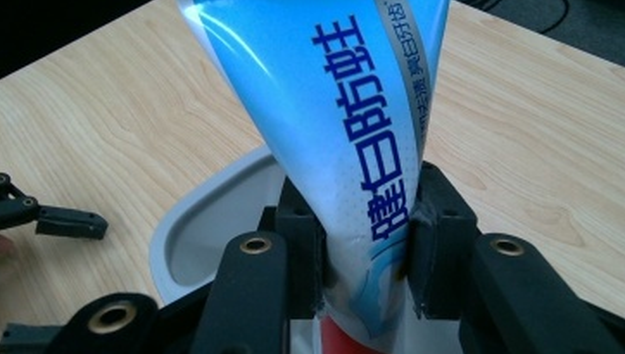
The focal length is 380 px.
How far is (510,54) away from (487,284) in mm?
327

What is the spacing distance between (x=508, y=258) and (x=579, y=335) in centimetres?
1.9

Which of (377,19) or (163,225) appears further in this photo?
(163,225)

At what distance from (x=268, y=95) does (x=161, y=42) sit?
0.388 metres

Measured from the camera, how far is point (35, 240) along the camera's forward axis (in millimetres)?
282

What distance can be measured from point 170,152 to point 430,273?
27.8 cm

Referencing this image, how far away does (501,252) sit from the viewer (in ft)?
0.227

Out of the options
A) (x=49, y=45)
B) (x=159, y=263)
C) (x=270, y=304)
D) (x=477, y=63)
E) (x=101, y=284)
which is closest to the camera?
(x=270, y=304)

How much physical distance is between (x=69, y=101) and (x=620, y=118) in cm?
47.9

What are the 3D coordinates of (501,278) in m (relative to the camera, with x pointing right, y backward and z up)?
(0.032, -0.062, -0.017)

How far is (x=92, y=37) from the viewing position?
0.428m

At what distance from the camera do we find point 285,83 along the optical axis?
70 mm

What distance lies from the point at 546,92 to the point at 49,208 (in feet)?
1.229

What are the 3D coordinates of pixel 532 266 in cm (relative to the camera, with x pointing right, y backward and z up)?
(3.9, -6.5, -1.6)

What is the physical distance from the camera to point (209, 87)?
0.353 m

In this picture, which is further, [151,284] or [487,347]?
[151,284]

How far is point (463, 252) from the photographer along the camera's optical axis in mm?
77

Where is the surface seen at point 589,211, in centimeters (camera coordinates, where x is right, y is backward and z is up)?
(18.1, -23.5, -2.3)

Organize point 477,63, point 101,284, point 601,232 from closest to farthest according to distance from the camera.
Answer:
point 601,232
point 101,284
point 477,63

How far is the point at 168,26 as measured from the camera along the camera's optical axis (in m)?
0.419

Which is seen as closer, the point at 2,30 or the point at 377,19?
the point at 377,19

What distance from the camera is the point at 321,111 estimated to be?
0.237 feet

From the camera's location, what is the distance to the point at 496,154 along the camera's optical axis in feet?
0.883
